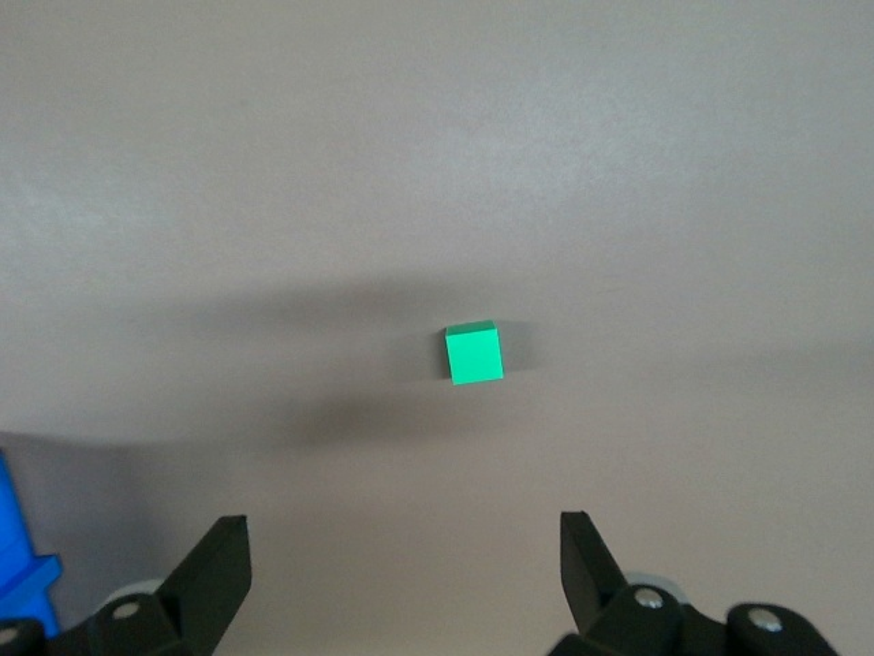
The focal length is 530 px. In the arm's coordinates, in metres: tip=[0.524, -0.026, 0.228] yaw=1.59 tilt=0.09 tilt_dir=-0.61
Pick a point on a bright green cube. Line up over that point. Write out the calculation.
Bright green cube: pixel (471, 342)
Spot straight below the gripper: (438, 352)
Error right in the image ≈ 0.024 m
Error up in the image ≈ 0.014 m
Image right, in the arm's axes = (cos(yaw), sin(yaw)) = (cos(1.59), sin(1.59)) = (-0.019, 1.000)
Image up, in the arm's axes = (-sin(yaw), cos(yaw)) = (-1.000, -0.019)
Move = error right * image right + error up * image up = 0.024 * (-0.019, 1.000) + 0.014 * (-1.000, -0.019) = (-0.014, 0.024) m
New position = tip + move = (0.524, -0.026) + (-0.014, 0.024) = (0.510, -0.002) m
Length of the move = sqrt((-0.014)^2 + 0.024^2) = 0.028 m
Lined up before the move (within 0.02 m)? 0.028 >= 0.02, so no
